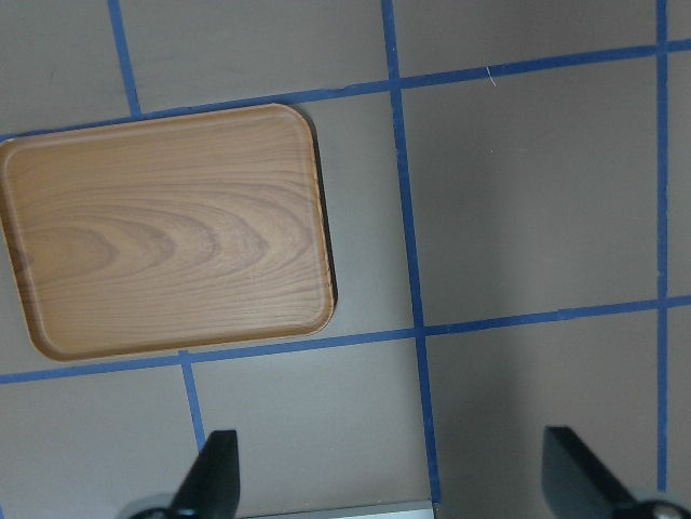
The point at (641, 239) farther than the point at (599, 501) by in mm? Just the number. 372
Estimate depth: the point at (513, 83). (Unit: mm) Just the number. 457
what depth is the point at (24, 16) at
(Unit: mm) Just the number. 452
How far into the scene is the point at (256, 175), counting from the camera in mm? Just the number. 476
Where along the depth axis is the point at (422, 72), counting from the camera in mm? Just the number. 457
